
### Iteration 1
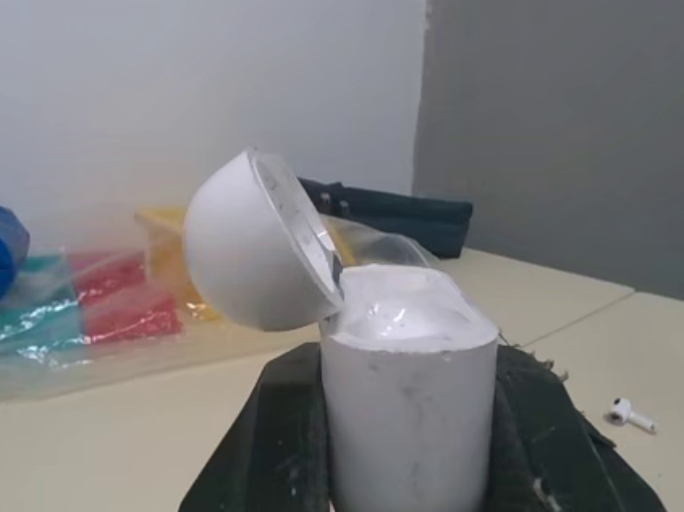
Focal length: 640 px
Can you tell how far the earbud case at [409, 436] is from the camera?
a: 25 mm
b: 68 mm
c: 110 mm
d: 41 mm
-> b: 68 mm

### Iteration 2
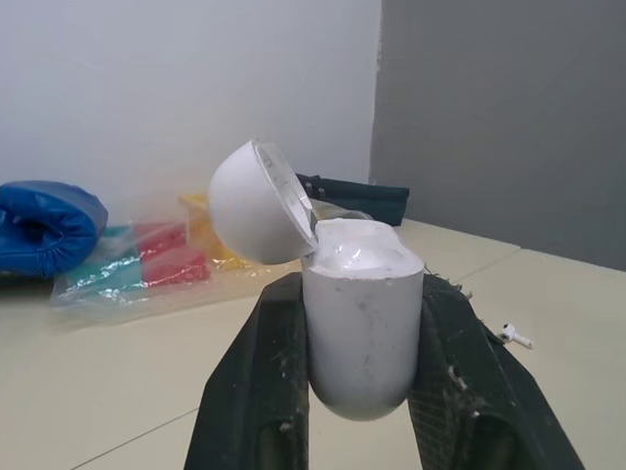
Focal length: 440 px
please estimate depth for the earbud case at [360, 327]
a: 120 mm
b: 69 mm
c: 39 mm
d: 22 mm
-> b: 69 mm
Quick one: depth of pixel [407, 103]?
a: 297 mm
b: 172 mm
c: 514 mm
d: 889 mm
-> d: 889 mm
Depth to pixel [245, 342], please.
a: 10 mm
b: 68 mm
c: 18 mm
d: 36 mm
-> b: 68 mm
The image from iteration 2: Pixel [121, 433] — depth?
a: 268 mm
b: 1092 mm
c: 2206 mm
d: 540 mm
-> a: 268 mm
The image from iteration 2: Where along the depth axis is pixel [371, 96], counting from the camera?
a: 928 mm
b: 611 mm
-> a: 928 mm
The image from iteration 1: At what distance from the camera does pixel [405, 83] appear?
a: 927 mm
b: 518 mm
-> a: 927 mm
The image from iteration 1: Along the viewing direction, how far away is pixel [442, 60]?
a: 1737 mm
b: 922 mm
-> b: 922 mm
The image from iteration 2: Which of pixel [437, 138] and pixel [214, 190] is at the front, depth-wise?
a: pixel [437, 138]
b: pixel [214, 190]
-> b: pixel [214, 190]
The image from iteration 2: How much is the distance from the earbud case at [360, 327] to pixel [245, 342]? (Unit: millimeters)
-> 18 mm.
